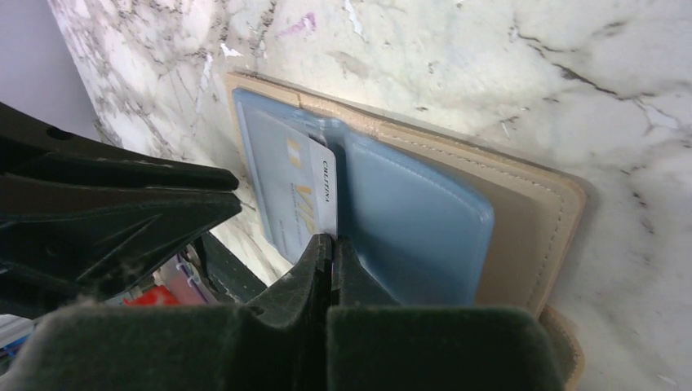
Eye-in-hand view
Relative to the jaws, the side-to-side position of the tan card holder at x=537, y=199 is 0.051 metres right.
